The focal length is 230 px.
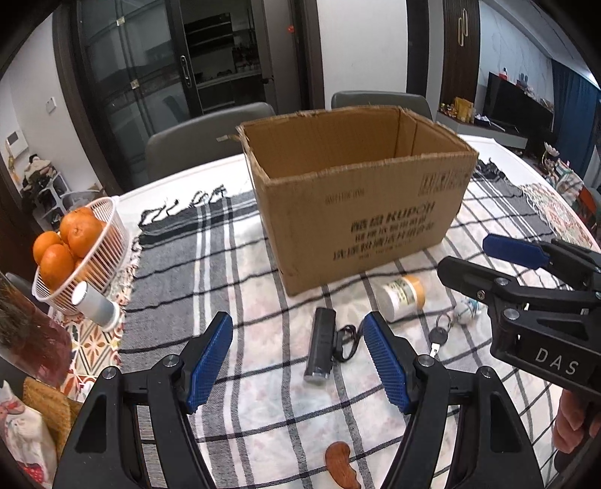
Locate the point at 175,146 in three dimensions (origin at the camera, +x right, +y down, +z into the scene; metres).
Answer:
(-0.315, -0.281, 0.489)

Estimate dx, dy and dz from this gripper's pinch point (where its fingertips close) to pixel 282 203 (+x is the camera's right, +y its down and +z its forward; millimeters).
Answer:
(-10, -71, 27)

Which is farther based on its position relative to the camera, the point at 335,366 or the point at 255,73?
the point at 255,73

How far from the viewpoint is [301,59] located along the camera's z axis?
3.339 ft

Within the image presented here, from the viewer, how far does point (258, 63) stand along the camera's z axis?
2307 millimetres

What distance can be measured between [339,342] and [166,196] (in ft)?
1.511

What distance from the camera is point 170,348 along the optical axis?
0.740 ft

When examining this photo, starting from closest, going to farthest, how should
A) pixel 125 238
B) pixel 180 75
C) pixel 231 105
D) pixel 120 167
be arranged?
pixel 125 238 → pixel 180 75 → pixel 120 167 → pixel 231 105

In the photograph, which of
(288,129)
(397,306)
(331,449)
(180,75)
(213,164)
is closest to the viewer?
(331,449)

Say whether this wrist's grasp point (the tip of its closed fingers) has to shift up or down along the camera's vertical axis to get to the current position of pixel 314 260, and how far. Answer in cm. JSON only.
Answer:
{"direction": "up", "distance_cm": 3.0}

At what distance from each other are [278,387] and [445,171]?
0.260 meters

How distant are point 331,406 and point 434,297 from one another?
0.169 meters

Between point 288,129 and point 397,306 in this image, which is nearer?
point 397,306

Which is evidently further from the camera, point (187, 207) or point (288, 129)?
point (187, 207)

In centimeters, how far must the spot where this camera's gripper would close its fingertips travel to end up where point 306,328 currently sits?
11.2

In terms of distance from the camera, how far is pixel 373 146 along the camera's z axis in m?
0.300

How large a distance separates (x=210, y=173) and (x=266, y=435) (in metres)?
0.502

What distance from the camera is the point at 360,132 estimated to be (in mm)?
278

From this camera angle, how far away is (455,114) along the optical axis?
1777mm

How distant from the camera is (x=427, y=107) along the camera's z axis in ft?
1.869

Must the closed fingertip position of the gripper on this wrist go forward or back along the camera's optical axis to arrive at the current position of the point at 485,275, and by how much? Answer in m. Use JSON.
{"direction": "back", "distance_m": 0.045}

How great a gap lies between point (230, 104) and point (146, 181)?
6.258ft

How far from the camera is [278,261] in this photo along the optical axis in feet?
0.694

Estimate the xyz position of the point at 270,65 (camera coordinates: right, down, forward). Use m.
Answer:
(-0.173, -1.211, 1.097)

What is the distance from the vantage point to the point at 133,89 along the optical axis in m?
0.841

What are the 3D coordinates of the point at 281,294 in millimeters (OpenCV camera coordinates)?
(-19, 44, 264)

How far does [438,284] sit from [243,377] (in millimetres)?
248
